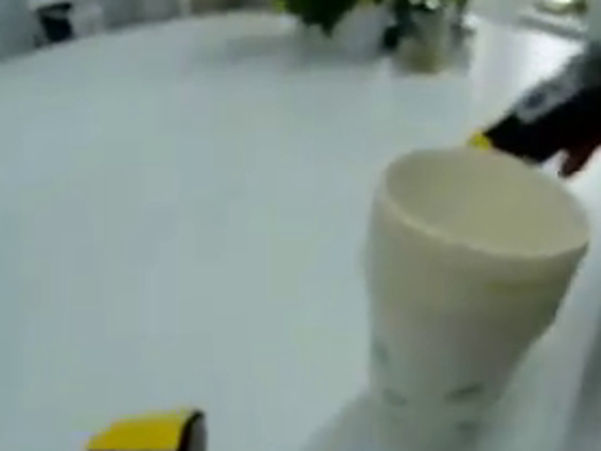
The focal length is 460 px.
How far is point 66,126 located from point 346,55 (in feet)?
1.676

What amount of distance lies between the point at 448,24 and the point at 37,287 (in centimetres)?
73.7

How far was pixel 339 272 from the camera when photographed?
291 millimetres

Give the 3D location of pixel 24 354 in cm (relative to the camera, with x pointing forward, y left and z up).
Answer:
(22.0, 15.9, -7.0)

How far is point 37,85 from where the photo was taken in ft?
2.163

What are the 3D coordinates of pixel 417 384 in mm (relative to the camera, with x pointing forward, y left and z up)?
(156, -40, -58)

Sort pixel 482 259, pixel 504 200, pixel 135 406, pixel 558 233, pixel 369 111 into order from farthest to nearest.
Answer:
pixel 369 111 → pixel 135 406 → pixel 504 200 → pixel 558 233 → pixel 482 259

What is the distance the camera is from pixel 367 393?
0.211 meters

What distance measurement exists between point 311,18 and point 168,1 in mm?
2143

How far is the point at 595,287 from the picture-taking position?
0.900 feet

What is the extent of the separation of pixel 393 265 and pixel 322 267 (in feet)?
0.533

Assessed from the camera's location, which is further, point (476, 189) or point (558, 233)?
point (476, 189)

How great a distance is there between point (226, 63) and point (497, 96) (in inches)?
17.75

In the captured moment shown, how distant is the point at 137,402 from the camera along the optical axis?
0.203m

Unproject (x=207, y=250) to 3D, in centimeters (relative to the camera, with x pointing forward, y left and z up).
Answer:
(30.8, 6.3, -1.7)

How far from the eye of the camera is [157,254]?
302 mm

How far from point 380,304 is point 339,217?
0.650 feet

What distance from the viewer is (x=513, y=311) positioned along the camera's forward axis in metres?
0.122

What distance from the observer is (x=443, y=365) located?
0.143m

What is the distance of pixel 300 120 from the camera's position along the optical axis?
51.7 centimetres

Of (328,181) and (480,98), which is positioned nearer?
(328,181)

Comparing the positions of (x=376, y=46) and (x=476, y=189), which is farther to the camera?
(x=376, y=46)

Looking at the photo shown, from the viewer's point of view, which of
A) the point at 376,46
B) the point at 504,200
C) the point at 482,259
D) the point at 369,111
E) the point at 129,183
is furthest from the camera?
the point at 376,46
